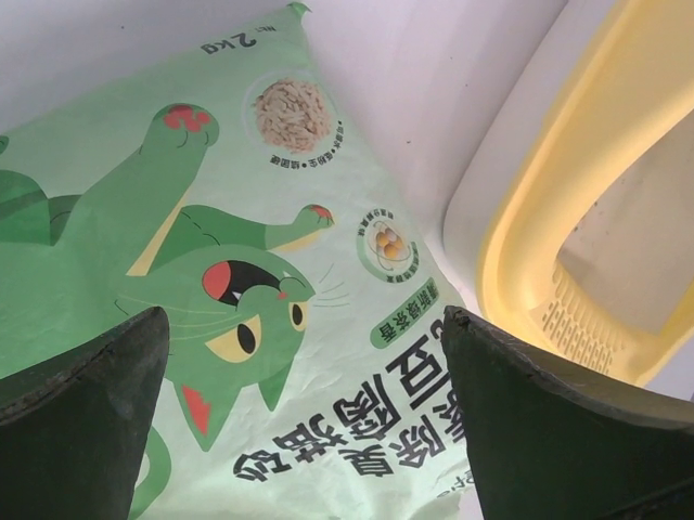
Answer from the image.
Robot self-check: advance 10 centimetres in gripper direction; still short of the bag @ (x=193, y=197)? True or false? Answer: False.
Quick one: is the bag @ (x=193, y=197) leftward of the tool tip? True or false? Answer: True.
